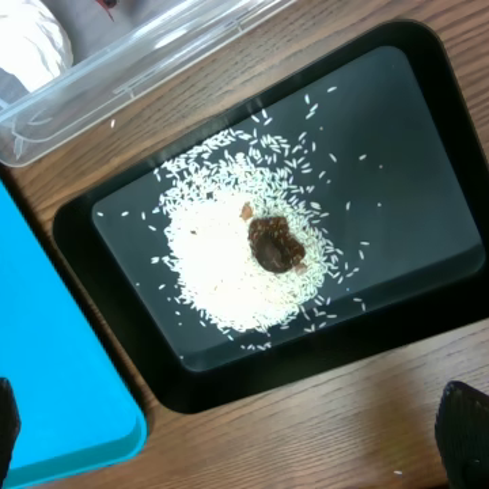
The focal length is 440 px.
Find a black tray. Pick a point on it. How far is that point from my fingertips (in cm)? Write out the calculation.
Where the fingertips would meet: at (223, 404), depth ≈ 9.5 cm
Black tray: at (440, 277), depth ≈ 30.9 cm
Forward = object depth − fingertip depth = 30.9 − 9.5 = 21.4 cm
Right of the fingertips ≈ 15.3 cm
Down from the fingertips ≈ -1.0 cm
Straight-line distance = √(forward² + right² + down²) = √(21.4² + 15.3² + (-1.0)²) = 26.3 cm
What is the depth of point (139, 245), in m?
0.343
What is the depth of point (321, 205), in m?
0.306
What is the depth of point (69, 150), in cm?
33.1
